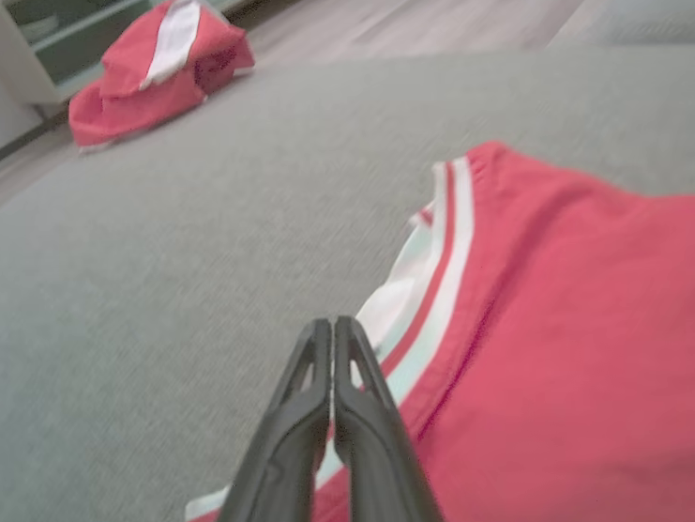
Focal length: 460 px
<question>Determine the distance from the spot at x=530, y=354 to the spot at x=570, y=430. Use inches.</question>
<answer>0.9 inches</answer>
<question>Can you tell how much farther the camera is from the spot at x=330, y=27 than from the spot at x=611, y=241? Use inches.</question>
<answer>73.3 inches</answer>
<question>Tell me which of the spot at x=570, y=430 and the spot at x=81, y=57 is more distant from the lens.</question>
<answer>the spot at x=81, y=57</answer>
<question>I need to know: is the spot at x=98, y=229 over 6 inches from the camera?</question>
<answer>yes</answer>
<question>For this image, determine the depth of the spot at x=151, y=36. Use inches.</question>
<answer>18.0 inches</answer>
<question>Tell me the distance from the camera to the spot at x=530, y=354. Use inches.</question>
<answer>4.7 inches</answer>
<question>Could you work out the distance between the spot at x=81, y=57 and the spot at x=330, y=27? Use inches.</question>
<answer>40.0 inches</answer>
<question>Report the point-to-point distance between the spot at x=151, y=36 and the spot at x=98, y=229. Use inches.</question>
<answer>9.8 inches</answer>
